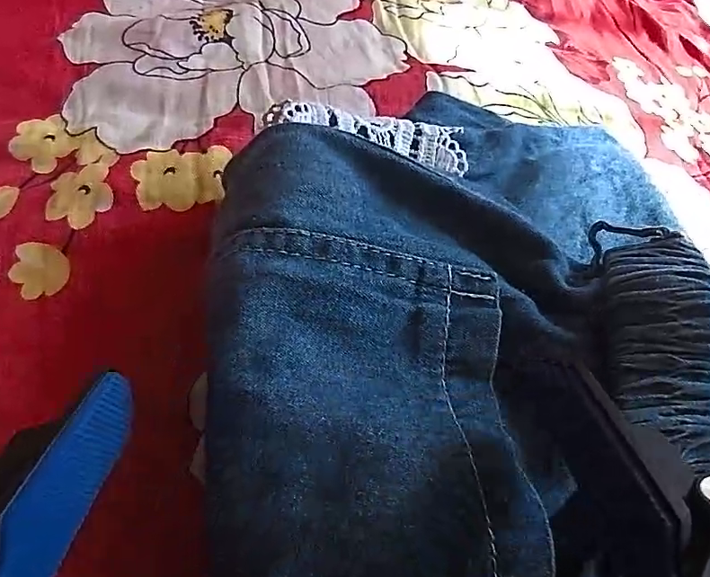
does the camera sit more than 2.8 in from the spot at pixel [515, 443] yes
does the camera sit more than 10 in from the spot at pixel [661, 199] no
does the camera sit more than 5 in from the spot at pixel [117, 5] yes
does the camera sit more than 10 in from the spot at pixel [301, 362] no
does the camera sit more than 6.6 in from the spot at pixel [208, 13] yes
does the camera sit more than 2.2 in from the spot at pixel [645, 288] yes
